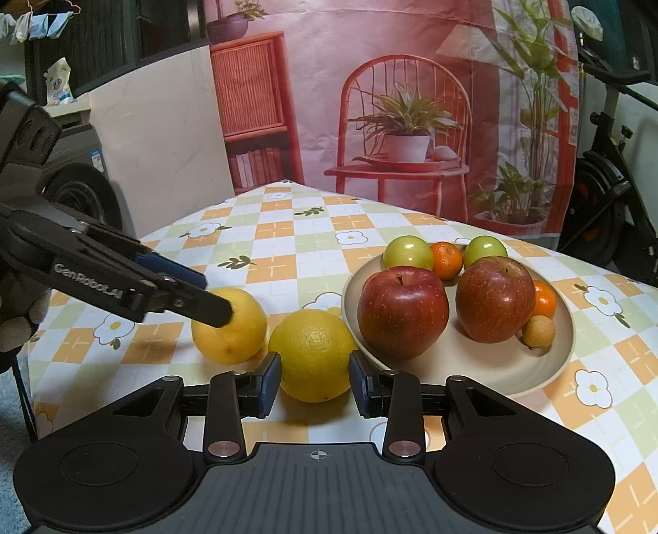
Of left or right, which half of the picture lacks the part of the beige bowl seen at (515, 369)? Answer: Left
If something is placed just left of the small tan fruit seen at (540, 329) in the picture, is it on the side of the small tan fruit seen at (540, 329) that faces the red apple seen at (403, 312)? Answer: Yes
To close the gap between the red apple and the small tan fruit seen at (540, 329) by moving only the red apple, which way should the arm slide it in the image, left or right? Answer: Right
